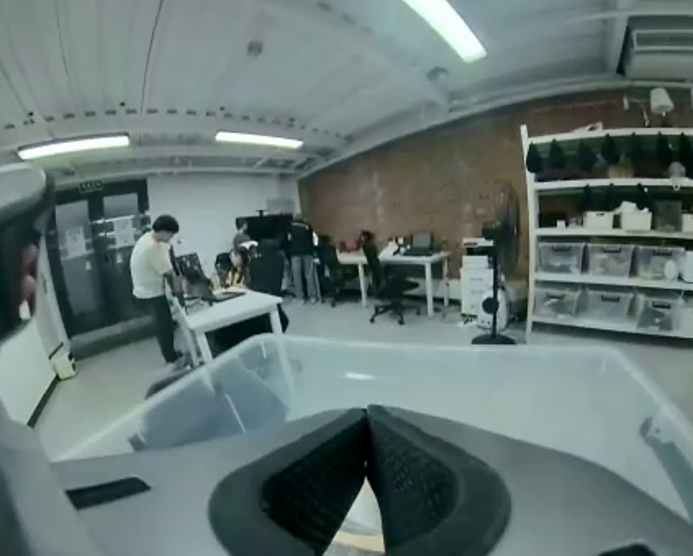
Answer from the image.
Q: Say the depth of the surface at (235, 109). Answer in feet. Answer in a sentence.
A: The depth is 9.0 ft.
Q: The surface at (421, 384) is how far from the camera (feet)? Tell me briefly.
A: 1.1 ft from the camera.
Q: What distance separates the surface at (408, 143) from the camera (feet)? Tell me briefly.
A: 11.2 ft.
